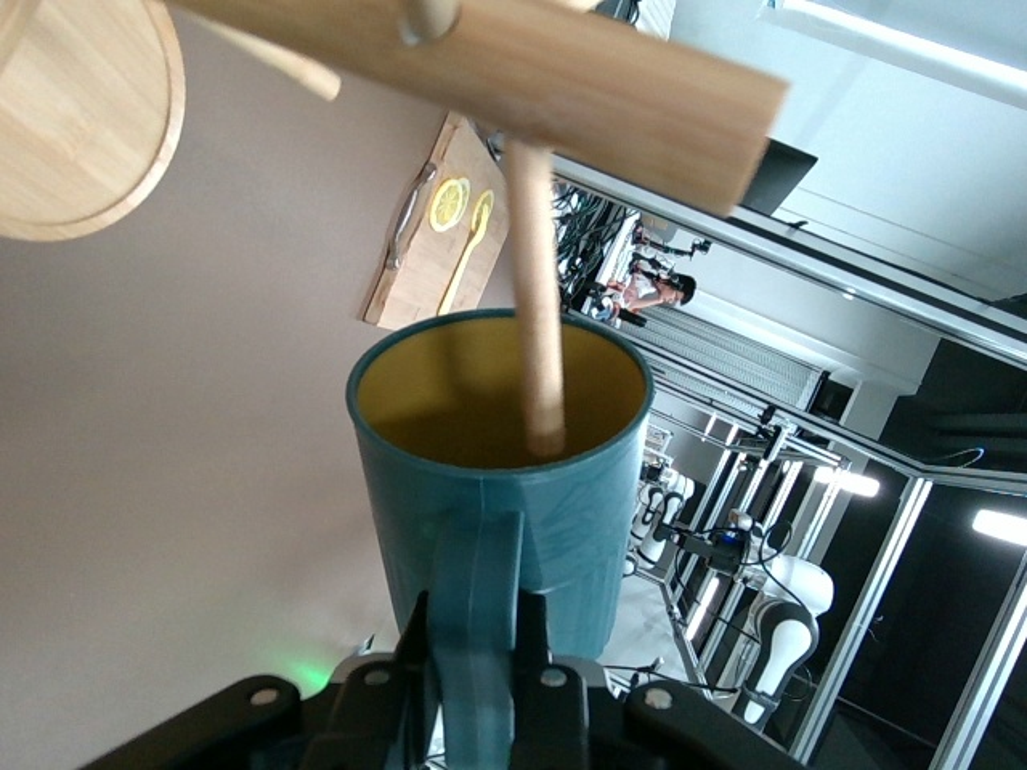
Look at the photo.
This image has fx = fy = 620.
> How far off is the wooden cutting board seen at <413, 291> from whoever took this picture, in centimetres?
approx. 70.6 centimetres
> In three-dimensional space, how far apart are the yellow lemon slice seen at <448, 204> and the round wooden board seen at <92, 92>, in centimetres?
approx. 41.8 centimetres
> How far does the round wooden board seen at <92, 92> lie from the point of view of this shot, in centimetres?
approx. 28.4 centimetres
